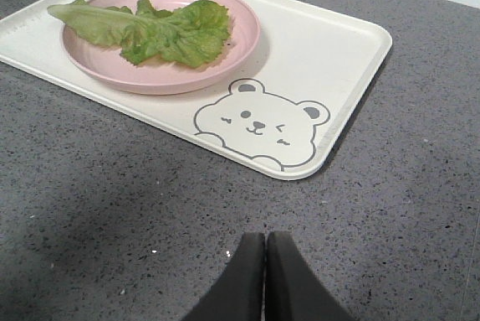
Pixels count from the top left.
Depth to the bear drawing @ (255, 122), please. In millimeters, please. 382
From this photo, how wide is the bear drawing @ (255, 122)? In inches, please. 4.1
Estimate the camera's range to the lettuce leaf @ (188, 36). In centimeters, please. 43.6
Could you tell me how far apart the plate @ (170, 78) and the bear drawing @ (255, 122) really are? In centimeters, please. 10.0
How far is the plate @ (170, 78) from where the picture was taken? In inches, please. 16.1
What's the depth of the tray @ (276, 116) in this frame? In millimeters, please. 391
